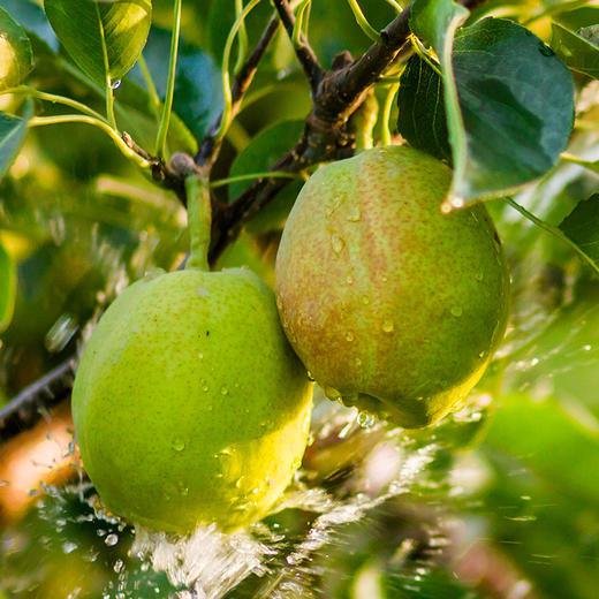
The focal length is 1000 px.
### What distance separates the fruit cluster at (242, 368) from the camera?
About 25.3 cm

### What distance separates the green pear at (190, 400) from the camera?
About 24.7 cm

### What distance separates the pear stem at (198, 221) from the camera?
About 30.0 cm

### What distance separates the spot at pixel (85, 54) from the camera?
About 26.7 cm

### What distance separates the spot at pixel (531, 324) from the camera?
About 33.5 cm

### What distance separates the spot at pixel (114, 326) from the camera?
About 26.4 cm

